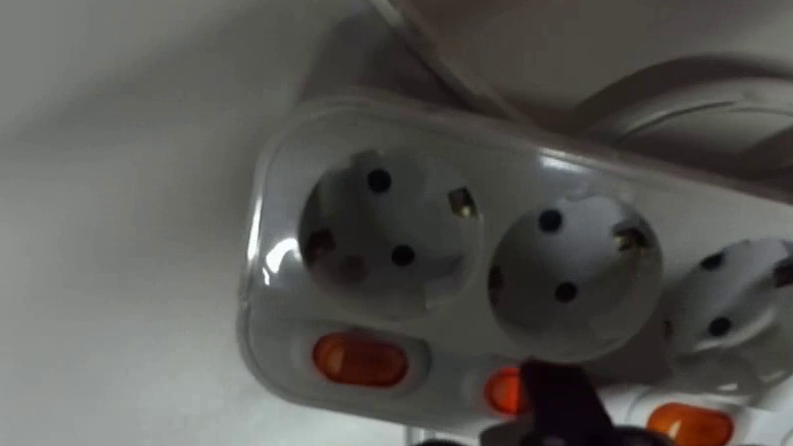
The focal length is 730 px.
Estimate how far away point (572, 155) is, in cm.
14.7
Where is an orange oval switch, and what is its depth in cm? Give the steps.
Position in the image: (695, 425)
Opposite edges: (648, 420), (732, 436)
Apparent size = √((732 − 648)² + (436 − 420)²) = 86 px
True size ≈ 2.2 cm
Distance from the camera = focal length × true size ÷ apparent size = 730 × 2.2 ÷ 86 = 18.7 cm
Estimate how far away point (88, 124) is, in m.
0.191
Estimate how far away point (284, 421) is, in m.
0.220
